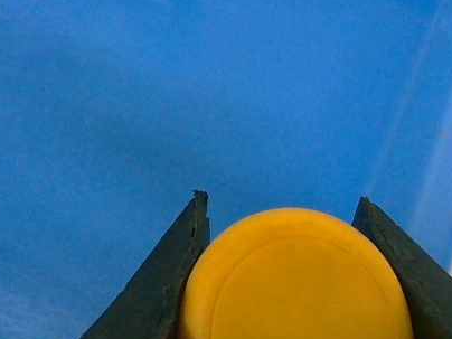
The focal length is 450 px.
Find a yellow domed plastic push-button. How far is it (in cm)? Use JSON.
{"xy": [291, 292], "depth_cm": 7.2}
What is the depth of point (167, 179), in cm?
16.3
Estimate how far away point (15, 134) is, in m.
0.171
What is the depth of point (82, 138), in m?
0.171
